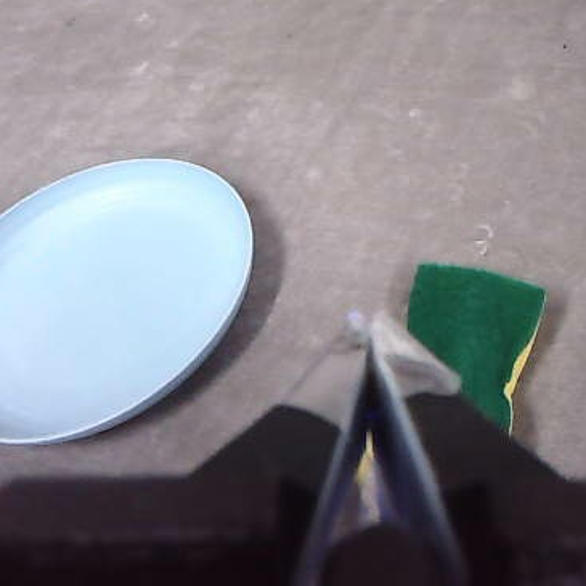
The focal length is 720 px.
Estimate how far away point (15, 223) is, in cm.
47.9
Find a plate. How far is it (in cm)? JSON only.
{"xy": [89, 294], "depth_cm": 44.7}
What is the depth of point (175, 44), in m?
0.63
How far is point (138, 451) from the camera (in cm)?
37.4
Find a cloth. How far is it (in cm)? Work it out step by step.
Pixel: (477, 323)
Edges: (405, 327), (529, 360)
Span in the image = sqrt((529 - 405)^2 + (360 - 327)^2) = 128 px
Real span ≈ 6.2 cm
Depth = focal length * real span / span in the image = 720 * 6.2 / 128 = 34.9 cm
